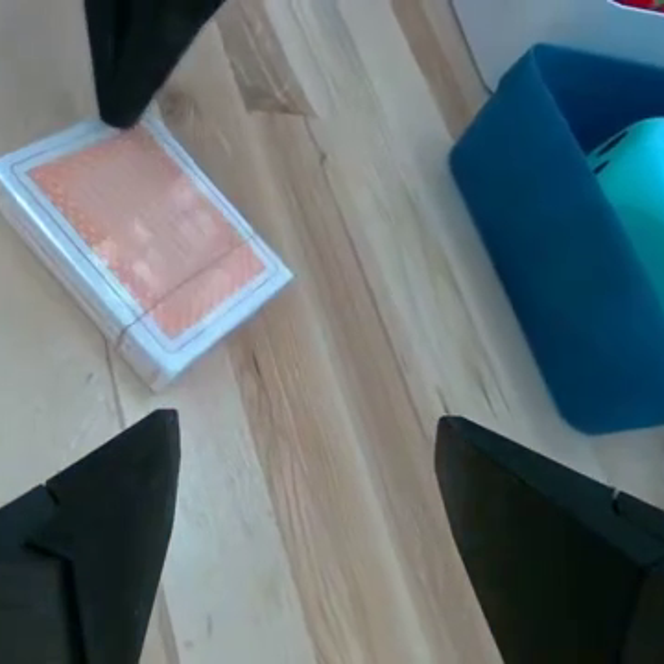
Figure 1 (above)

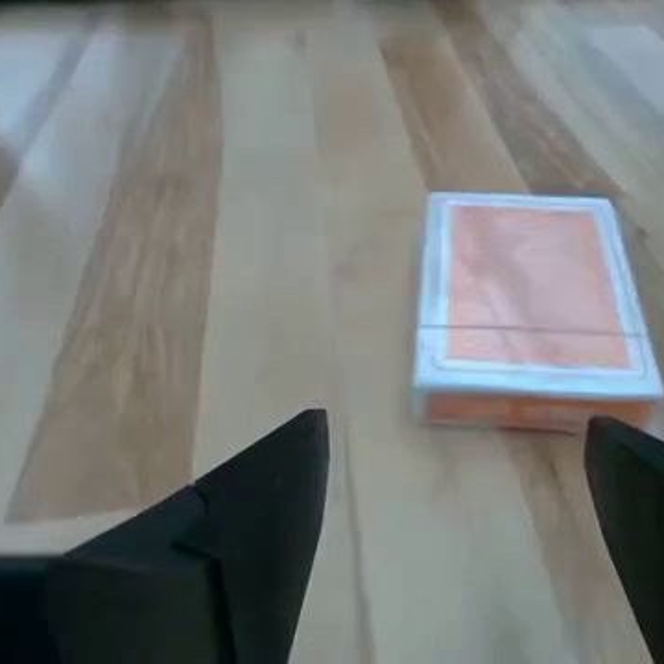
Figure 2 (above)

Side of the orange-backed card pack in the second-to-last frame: left.
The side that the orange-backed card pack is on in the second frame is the right.
